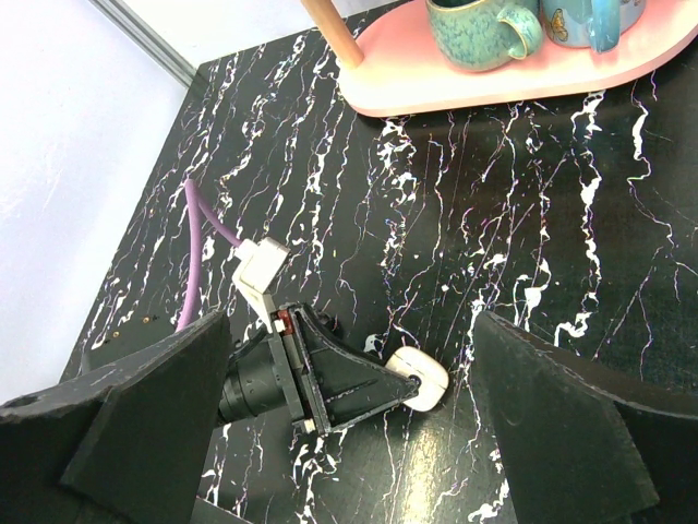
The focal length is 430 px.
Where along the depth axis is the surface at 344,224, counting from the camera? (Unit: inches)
I'd say 20.0 inches.
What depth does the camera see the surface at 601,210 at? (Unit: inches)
It's about 14.5 inches away.
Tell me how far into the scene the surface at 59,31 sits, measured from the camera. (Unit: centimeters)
About 68.6 centimeters.
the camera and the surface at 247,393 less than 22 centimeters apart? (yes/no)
no
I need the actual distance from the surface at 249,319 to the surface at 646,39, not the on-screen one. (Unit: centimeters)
Approximately 49.3 centimeters.
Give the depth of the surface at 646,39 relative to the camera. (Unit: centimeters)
37.8 centimeters.
